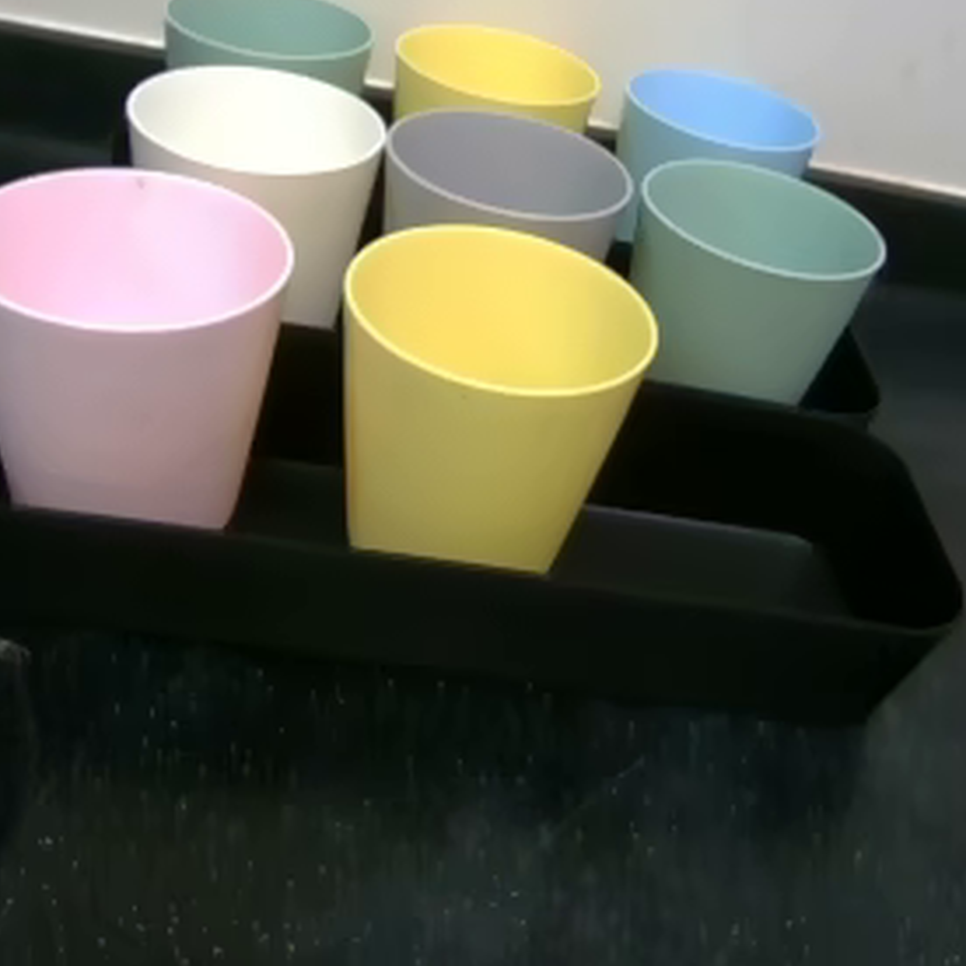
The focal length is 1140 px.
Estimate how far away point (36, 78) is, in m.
0.471
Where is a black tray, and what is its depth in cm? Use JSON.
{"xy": [785, 621], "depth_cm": 27.3}
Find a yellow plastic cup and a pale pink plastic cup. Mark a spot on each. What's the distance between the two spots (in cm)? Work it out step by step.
Yellow plastic cup: at (498, 323), depth ≈ 31.1 cm
Pale pink plastic cup: at (124, 264), depth ≈ 29.6 cm
Gap across the image ≈ 9.9 cm
Depth gap = 31.1 - 29.6 = 1.5 cm
Straight-line distance = sqrt(gap across the image^2 + depth gap^2) = sqrt(9.9^2 + 1.5^2) = 10.0 cm
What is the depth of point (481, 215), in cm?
32.4
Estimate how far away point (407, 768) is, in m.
0.265
